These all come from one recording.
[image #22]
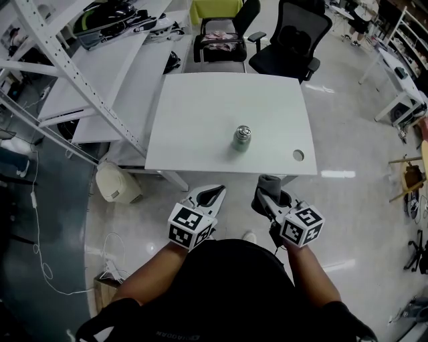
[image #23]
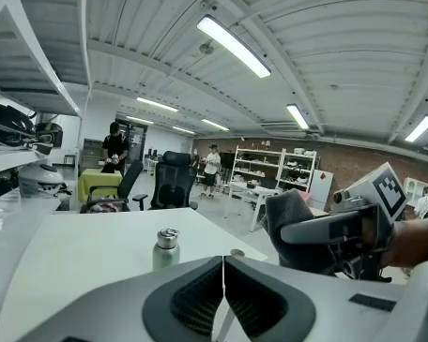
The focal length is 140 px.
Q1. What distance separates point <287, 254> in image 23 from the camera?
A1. 0.14m.

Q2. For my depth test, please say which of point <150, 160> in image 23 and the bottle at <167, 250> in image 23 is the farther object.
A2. Point <150, 160> in image 23.

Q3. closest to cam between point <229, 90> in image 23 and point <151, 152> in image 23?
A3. Point <229, 90> in image 23.

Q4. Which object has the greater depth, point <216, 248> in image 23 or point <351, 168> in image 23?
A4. Point <351, 168> in image 23.

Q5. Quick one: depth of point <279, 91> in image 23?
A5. 2.76m.

